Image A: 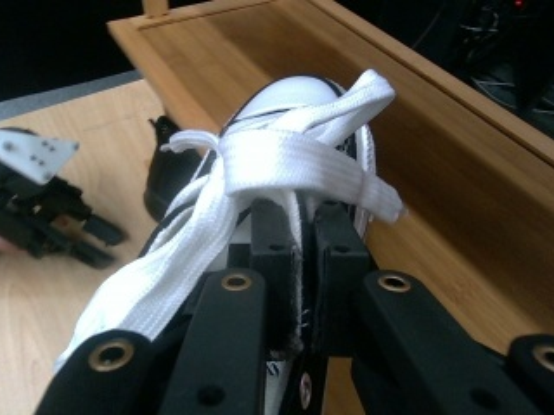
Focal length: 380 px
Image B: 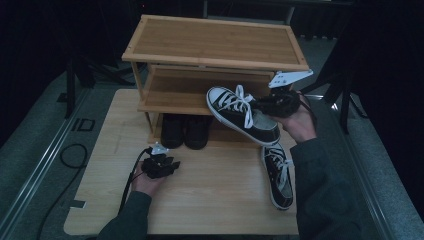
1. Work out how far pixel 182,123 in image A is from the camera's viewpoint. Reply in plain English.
Pixel 182,123 in image A is at a depth of 10.3 inches.
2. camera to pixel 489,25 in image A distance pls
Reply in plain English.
The estimated depth of pixel 489,25 in image A from the camera is 66.3 inches.
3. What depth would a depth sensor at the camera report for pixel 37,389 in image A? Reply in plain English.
Pixel 37,389 in image A appears at a camera distance of 12.3 inches.
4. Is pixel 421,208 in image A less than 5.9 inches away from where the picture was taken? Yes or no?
no
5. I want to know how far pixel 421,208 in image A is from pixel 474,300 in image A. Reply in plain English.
The Euclidean distance from pixel 421,208 in image A to pixel 474,300 in image A measures 2.4 inches.
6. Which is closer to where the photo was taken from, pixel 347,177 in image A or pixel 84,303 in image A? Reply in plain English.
Depth-wise, of pixel 347,177 in image A and pixel 84,303 in image A, the nearer is pixel 347,177 in image A.
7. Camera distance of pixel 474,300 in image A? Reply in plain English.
From the lens, pixel 474,300 in image A is about 8.0 inches away.
